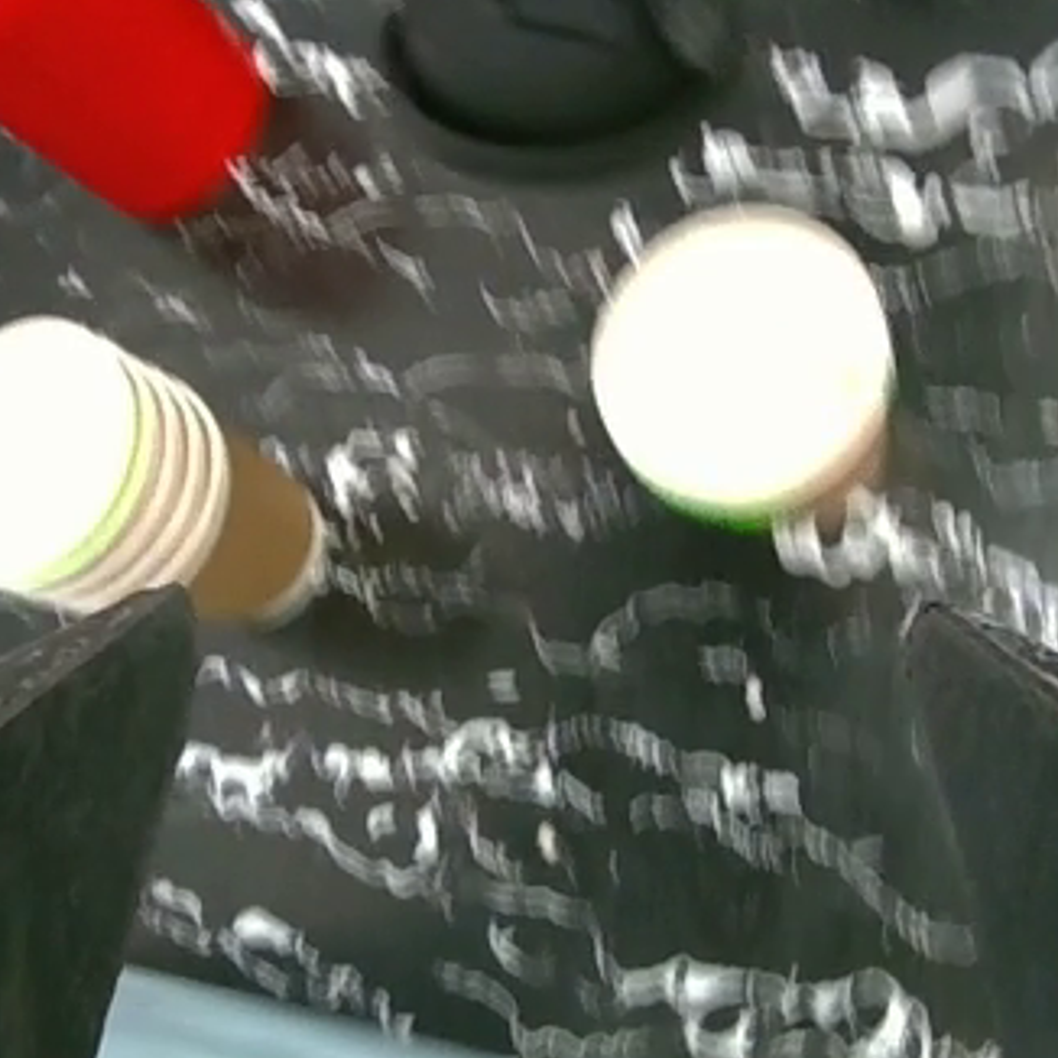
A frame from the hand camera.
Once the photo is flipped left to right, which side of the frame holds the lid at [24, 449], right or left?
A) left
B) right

B)

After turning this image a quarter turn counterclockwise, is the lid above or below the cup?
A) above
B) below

B)

